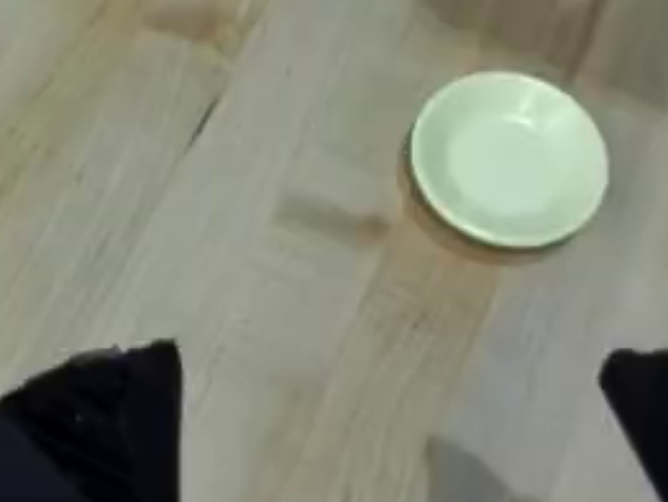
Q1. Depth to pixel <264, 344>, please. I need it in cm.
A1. roughly 35.8 centimetres

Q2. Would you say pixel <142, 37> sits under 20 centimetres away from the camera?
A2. nope

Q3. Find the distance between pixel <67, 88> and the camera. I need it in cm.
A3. roughly 38.9 centimetres

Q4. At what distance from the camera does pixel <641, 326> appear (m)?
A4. roughly 0.387 metres

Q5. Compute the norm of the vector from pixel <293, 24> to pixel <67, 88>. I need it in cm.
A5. roughly 10.3 centimetres

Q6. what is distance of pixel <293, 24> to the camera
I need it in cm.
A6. roughly 42.0 centimetres

